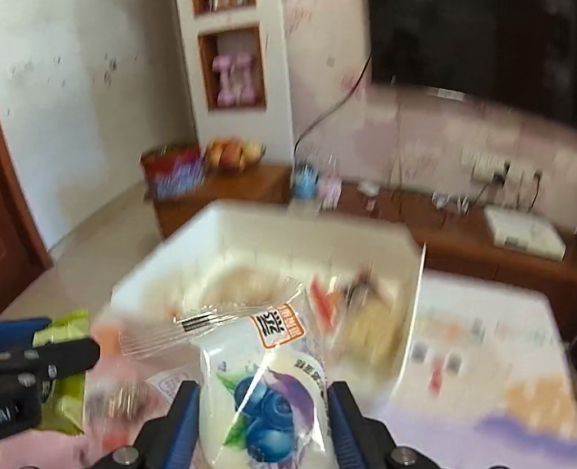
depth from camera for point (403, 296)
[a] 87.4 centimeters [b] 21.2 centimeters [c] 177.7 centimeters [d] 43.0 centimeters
d

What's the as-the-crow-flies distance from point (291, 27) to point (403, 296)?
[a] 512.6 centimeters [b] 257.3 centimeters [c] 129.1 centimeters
c

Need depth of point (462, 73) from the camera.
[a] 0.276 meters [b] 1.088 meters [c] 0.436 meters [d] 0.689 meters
b

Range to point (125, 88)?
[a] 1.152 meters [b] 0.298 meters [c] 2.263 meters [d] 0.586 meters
c

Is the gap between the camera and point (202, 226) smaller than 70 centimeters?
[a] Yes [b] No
a

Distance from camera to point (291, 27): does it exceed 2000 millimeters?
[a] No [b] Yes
a

